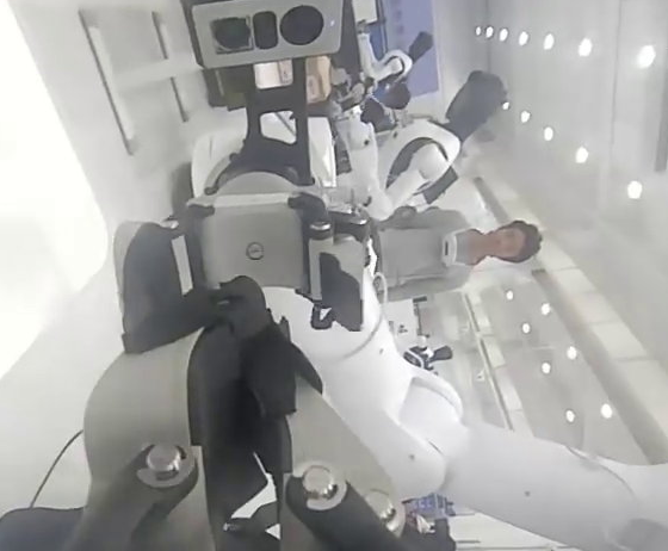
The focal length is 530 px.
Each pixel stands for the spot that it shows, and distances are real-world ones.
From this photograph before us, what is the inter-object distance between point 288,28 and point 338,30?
2.1 centimetres

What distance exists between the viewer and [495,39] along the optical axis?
23.024 ft

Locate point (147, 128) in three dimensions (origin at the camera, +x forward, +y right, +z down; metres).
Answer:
(2.283, -0.818, -0.612)

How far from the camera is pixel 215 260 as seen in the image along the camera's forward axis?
0.25 meters

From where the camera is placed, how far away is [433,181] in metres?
2.38

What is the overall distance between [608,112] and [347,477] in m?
6.83

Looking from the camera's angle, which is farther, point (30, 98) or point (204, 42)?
point (30, 98)

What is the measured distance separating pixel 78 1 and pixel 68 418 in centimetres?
148.2

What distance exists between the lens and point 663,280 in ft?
19.01

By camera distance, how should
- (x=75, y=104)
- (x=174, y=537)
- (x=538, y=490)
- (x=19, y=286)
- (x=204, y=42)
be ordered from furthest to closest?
(x=75, y=104)
(x=538, y=490)
(x=19, y=286)
(x=204, y=42)
(x=174, y=537)

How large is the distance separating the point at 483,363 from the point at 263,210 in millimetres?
6180

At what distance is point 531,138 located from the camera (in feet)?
23.42

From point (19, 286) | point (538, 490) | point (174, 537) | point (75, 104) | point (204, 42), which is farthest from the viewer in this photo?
point (75, 104)

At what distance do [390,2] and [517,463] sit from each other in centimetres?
622.9

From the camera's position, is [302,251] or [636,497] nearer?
[302,251]

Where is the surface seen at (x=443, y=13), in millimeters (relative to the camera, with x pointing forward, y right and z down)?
(6839, 1140, -2901)

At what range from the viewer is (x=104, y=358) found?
5.565 ft

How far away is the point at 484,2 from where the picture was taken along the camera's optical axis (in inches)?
272.62

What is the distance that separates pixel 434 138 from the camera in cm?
227.0

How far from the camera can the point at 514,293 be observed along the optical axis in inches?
262.83

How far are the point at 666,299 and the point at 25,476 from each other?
604.2 cm

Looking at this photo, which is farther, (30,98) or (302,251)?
(30,98)

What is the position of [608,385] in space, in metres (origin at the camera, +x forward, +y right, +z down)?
(5.751, 2.696, 1.181)
